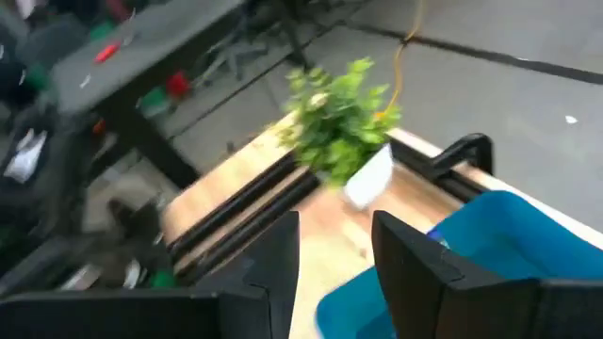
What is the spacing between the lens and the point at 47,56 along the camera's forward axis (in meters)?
2.36

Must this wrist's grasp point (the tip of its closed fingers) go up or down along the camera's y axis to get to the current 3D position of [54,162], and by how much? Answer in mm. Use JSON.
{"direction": "up", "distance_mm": 28}

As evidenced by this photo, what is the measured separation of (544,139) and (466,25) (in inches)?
43.63

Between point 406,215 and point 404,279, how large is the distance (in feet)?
0.90

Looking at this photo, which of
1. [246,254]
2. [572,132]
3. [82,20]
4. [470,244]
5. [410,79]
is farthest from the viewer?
[82,20]

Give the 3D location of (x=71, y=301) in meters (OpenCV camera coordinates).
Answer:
(-0.027, 0.015, 0.035)

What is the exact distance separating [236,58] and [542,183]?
9.004 ft

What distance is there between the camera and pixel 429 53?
192.7cm

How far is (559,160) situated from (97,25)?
3257 mm

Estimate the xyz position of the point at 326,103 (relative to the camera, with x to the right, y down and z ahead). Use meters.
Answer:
(0.018, -0.060, 0.270)

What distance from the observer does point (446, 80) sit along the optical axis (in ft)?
5.56

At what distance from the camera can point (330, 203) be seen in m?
0.39

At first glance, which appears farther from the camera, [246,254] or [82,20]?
[82,20]

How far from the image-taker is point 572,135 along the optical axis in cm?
119.8

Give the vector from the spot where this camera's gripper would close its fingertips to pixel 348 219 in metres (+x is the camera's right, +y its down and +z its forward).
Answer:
(0.039, 0.040, 0.252)

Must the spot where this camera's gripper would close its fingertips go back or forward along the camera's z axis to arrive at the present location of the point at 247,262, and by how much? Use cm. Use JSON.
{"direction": "back", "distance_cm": 4.1}

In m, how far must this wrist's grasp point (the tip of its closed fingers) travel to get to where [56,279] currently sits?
0.17

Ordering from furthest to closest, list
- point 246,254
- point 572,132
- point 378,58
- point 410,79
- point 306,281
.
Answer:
point 378,58 > point 410,79 > point 572,132 > point 306,281 > point 246,254

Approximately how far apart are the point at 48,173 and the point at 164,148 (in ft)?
1.31

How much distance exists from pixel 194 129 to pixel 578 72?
2.40m

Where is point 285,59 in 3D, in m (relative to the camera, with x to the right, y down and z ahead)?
(-0.177, -0.975, 2.682)

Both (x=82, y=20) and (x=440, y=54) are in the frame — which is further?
(x=82, y=20)

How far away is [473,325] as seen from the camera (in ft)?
0.16

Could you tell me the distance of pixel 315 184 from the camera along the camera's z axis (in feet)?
1.35

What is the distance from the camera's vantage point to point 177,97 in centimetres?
291.3

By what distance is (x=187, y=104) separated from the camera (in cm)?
283.1

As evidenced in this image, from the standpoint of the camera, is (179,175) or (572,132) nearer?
(179,175)
